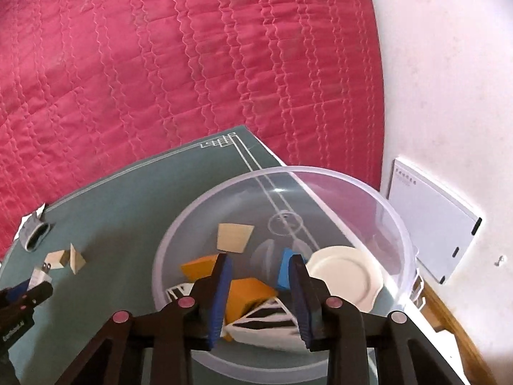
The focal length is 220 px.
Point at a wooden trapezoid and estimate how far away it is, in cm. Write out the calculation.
Position in the image: (234, 237)
Edge pixels: (216, 236), (248, 239)
Apparent span = sqrt((248 - 216)**2 + (239 - 236)**2) = 32 px
Physical span ~ 3.4 cm
Depth = focal length * physical span / apparent span = 220 * 3.4 / 32 = 23.4 cm
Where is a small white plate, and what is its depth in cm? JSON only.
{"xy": [344, 279], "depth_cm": 15.2}
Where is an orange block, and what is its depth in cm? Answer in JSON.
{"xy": [200, 268], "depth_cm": 16.8}
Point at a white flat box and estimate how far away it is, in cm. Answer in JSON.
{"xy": [433, 225], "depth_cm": 57.7}
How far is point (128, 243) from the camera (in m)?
0.260
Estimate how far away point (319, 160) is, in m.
0.649
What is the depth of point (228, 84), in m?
0.480
